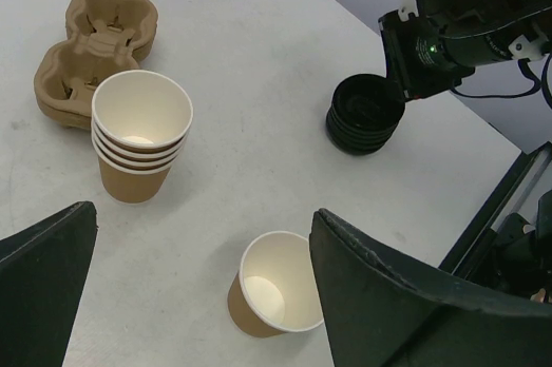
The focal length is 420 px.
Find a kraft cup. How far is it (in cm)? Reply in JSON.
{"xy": [272, 300], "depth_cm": 43.3}
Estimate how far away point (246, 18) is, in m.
0.688
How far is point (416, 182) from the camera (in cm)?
57.6
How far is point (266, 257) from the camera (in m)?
0.409
